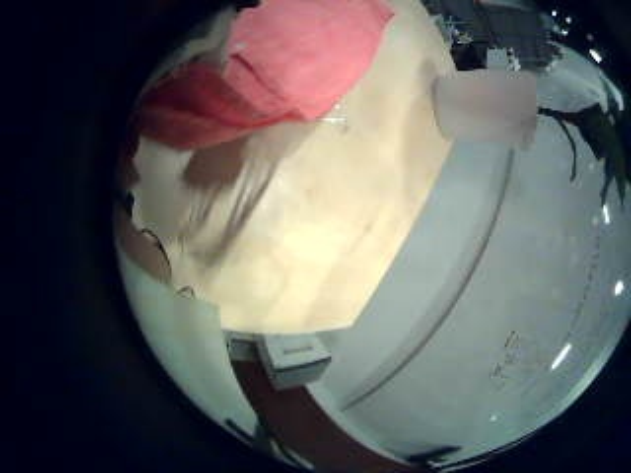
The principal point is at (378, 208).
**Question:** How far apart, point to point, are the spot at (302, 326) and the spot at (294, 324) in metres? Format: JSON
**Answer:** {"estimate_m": 0.021}

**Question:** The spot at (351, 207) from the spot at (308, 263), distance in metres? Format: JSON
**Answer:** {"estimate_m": 0.105}

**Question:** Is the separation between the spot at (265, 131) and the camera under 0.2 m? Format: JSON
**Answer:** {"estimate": true}

